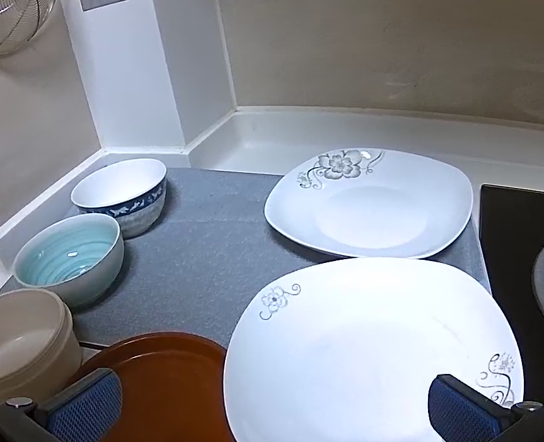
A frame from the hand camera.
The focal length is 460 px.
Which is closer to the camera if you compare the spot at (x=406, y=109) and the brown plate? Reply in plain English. The brown plate, it seems.
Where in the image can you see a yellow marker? I can't see the yellow marker here.
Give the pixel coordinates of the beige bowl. (x=12, y=347)
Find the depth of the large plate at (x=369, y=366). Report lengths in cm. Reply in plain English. 31.2 centimetres from the camera.
